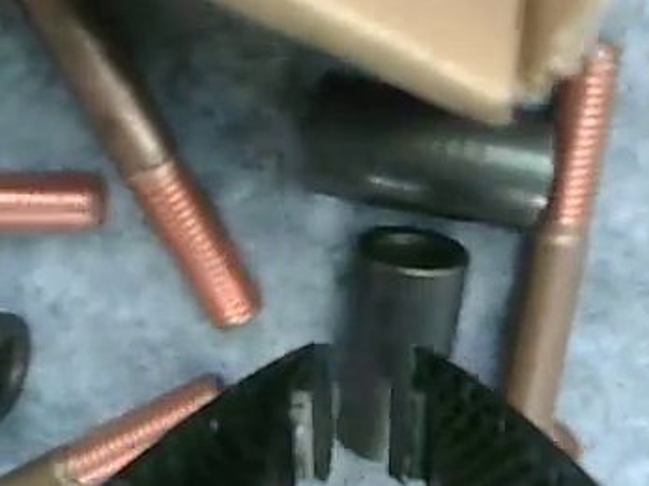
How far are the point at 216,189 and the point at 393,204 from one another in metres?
0.03

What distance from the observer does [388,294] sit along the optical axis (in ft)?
0.41

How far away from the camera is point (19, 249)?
0.469 ft

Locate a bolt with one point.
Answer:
(552, 249)

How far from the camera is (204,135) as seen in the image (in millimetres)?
133

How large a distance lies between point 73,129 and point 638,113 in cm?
8.7

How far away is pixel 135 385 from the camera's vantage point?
151 millimetres

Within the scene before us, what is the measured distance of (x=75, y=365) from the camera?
0.494 ft

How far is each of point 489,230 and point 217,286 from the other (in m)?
0.04

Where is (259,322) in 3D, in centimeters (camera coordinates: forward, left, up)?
(14.5, 1.1, -1.3)

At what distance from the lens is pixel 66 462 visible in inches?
5.88

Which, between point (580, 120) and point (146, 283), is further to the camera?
point (146, 283)

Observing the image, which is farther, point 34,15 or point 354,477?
point 354,477

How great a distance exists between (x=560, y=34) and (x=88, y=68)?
7.3 cm

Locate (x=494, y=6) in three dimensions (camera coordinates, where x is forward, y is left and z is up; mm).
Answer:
(83, -17, 24)

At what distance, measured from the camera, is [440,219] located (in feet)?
0.44

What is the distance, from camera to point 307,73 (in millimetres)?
128
